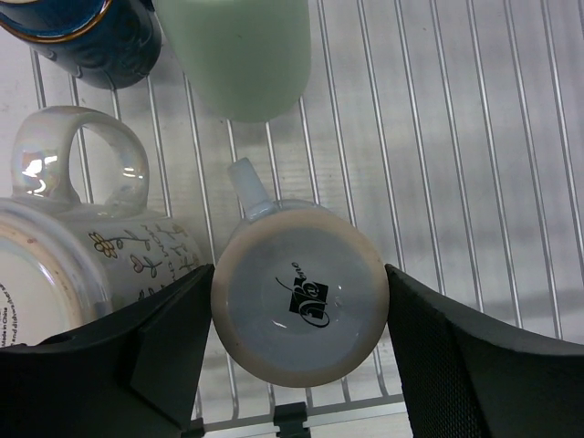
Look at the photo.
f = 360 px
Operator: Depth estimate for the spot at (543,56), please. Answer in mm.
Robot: 276 mm
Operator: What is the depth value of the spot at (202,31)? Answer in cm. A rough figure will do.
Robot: 14 cm
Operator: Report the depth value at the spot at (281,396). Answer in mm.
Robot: 276 mm
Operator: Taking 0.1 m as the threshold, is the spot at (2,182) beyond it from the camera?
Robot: Yes
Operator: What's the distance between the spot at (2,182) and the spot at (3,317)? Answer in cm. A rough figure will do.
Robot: 22 cm
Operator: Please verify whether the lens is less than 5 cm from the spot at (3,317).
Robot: No
